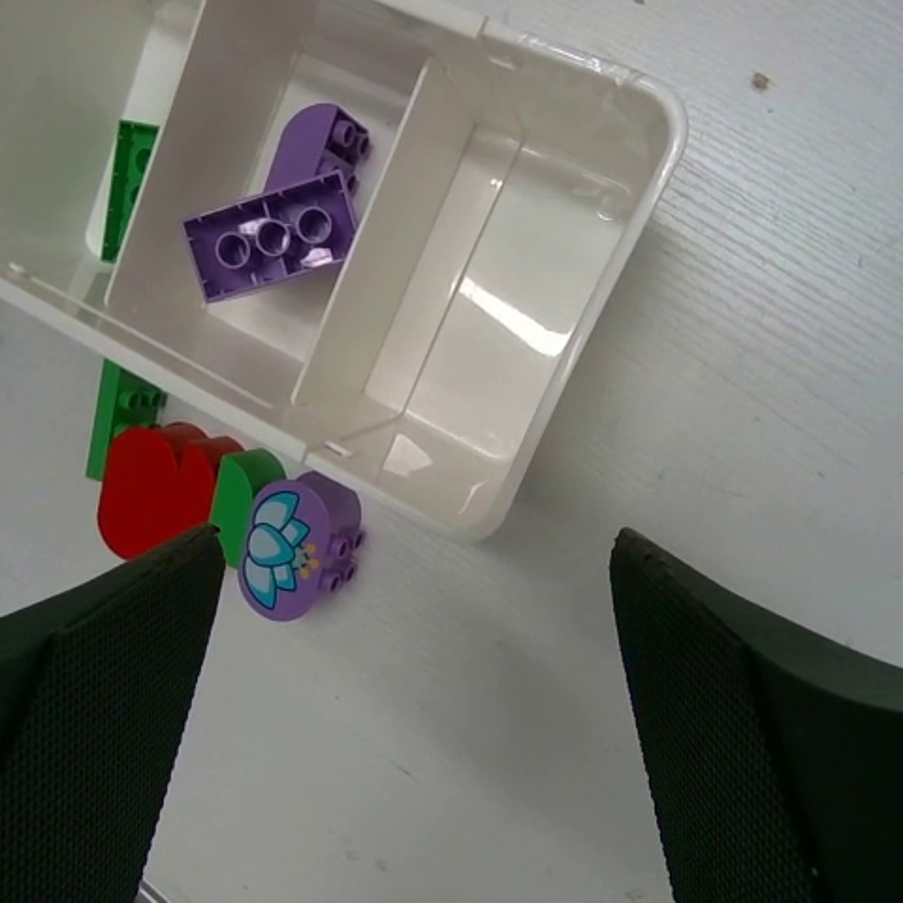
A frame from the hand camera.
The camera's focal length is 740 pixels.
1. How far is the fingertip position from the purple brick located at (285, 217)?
approx. 0.174 meters
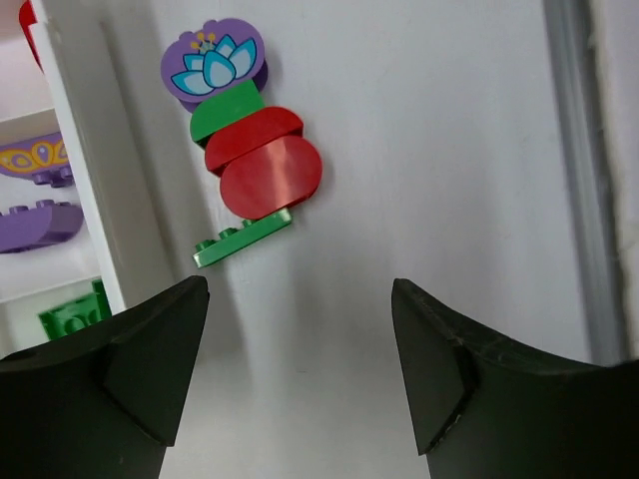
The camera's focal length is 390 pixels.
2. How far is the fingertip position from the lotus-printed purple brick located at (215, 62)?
approx. 0.157 meters
